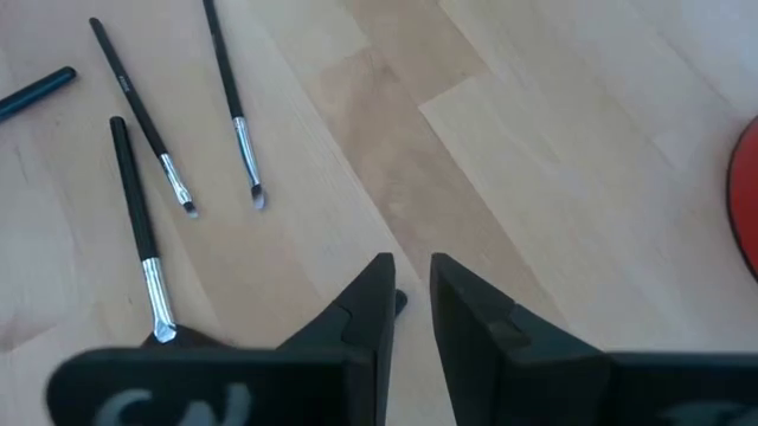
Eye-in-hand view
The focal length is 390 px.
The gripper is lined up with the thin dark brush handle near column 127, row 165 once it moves 14 cm to the left and 1 cm up.
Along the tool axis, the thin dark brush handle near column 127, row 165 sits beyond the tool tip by 10 cm.
